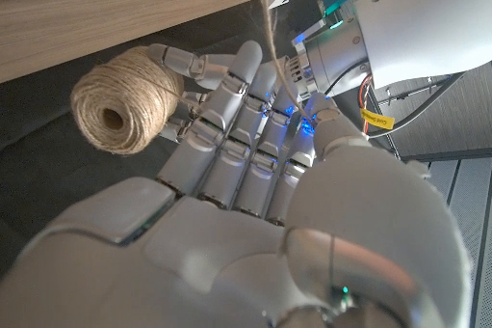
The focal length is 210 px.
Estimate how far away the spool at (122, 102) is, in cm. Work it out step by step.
True size: about 8.7 cm
Opposite edges: (89, 140), (156, 64)
Size in pixels = sqrt((156 - 89)^2 + (140 - 64)^2) = 101 px
Depth = focal length * true size / size in pixels = 210 * 8.7 / 101 = 18.1 cm
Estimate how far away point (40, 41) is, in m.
0.356
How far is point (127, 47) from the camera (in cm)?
50.7
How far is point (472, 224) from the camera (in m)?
1.363
